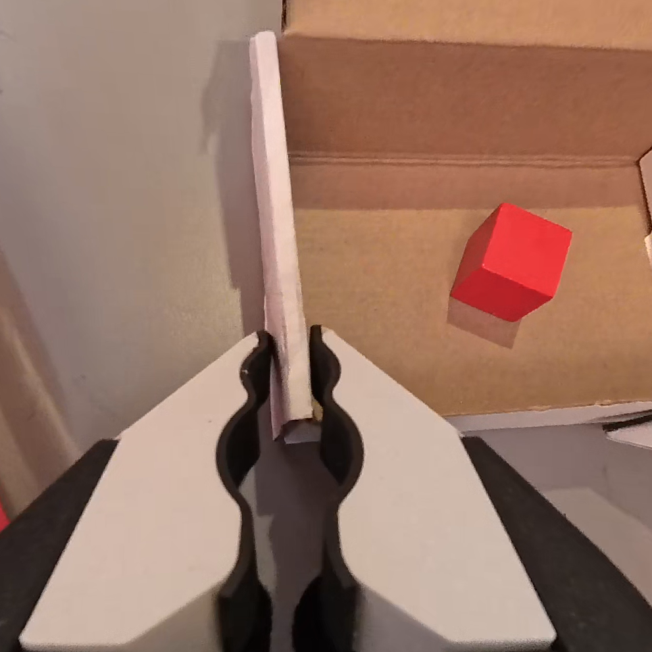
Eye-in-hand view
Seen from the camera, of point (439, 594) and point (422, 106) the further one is point (422, 106).
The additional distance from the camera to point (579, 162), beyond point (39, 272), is forty-four millimetres.
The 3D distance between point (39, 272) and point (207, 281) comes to fifty-four millimetres.
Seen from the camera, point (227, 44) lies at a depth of two hundred twelve millimetres.
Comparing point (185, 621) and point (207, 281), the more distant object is point (207, 281).
